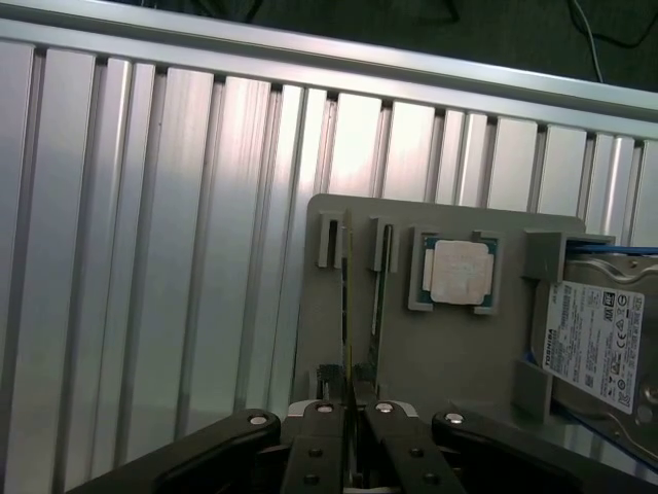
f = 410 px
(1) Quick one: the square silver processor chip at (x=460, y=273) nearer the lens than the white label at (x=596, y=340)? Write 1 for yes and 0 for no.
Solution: 0
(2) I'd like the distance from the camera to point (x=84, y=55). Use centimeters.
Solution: 28cm
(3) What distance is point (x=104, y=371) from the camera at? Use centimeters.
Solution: 28cm
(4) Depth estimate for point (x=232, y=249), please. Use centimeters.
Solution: 29cm
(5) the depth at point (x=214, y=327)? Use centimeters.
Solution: 29cm
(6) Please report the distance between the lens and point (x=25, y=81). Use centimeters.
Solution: 28cm
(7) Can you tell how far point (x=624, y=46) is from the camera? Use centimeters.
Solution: 119cm
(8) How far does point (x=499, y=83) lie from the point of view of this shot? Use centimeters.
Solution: 30cm
